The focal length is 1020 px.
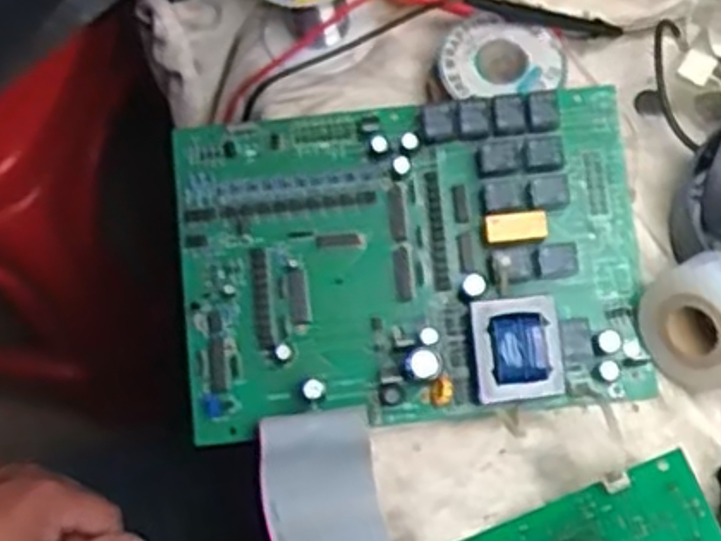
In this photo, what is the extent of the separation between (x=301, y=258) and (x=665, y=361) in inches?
7.29

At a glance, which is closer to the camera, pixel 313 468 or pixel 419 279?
pixel 313 468

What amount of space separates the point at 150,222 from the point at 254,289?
0.443 m

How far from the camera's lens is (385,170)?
1.675 ft

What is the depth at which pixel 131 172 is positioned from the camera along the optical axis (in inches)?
35.88

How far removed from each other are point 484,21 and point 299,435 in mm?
239

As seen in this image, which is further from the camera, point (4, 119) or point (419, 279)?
point (4, 119)

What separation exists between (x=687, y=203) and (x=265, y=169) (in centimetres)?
21.6

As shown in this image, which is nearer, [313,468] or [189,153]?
[313,468]

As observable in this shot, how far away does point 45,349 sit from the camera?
102.2 centimetres

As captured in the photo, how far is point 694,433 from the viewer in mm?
490

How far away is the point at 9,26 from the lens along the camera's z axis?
29.69 inches

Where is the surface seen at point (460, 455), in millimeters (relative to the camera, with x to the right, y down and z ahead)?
(48, 89, 486)

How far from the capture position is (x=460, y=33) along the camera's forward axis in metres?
0.538

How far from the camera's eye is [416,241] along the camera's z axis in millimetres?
507

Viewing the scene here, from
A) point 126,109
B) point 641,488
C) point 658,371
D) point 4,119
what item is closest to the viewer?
point 641,488

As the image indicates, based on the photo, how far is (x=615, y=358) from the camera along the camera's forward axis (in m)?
0.491

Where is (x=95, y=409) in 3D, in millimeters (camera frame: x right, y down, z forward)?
(-278, 146, 1082)

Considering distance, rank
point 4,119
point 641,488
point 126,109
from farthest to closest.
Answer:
point 126,109, point 4,119, point 641,488

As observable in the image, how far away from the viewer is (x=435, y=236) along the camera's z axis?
1.666ft

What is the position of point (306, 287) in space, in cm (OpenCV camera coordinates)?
(-2.6, 0.8, 50.1)

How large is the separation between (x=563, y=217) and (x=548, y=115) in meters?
0.051

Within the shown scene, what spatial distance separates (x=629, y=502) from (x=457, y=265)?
0.458 ft
